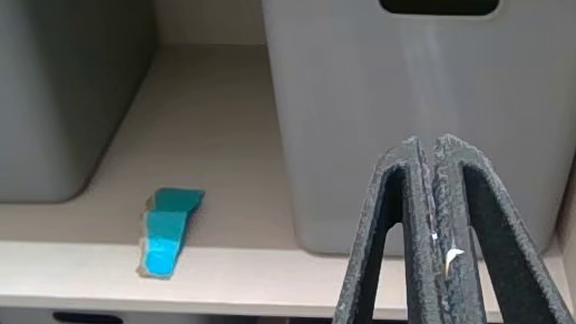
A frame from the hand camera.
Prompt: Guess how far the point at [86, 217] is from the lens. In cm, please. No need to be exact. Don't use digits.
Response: Seventy-one centimetres

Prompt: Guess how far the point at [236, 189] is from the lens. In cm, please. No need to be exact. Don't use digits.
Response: Seventy-three centimetres

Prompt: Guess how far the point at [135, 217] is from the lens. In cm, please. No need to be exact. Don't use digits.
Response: Seventy-one centimetres

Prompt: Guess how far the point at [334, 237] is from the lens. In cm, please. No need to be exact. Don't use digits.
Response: Sixty-four centimetres

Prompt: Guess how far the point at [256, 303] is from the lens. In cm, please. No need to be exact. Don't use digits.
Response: Sixty-three centimetres

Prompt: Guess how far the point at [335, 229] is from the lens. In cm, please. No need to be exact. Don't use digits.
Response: Sixty-three centimetres

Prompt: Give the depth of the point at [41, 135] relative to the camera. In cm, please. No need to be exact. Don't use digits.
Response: Sixty-eight centimetres

